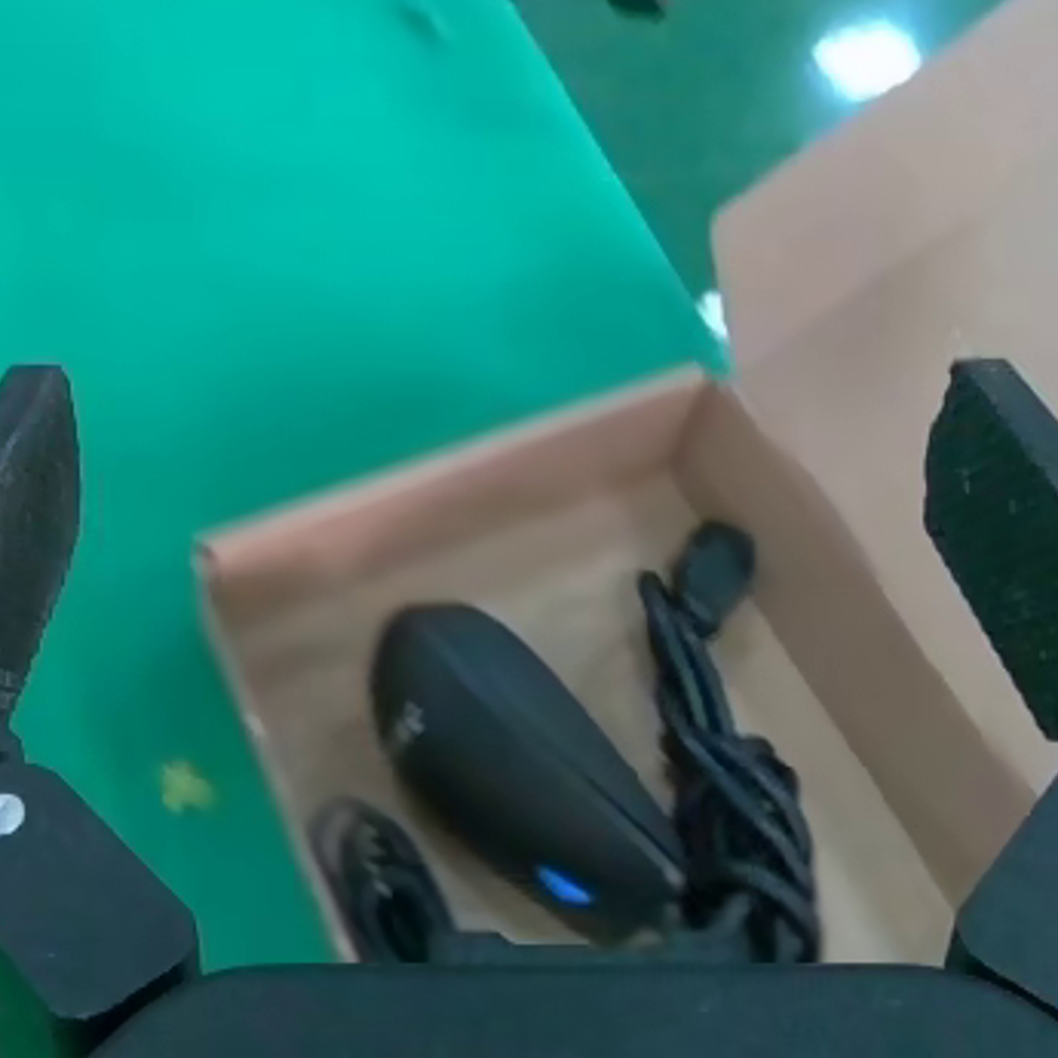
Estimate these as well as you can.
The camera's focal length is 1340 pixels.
In this image, the depth of the black mouse near (510, 768) is roughly 36 cm.
The overall length of the black mouse near (510, 768) works out to 10 cm.
The breadth of the black mouse near (510, 768) is about 5 cm.
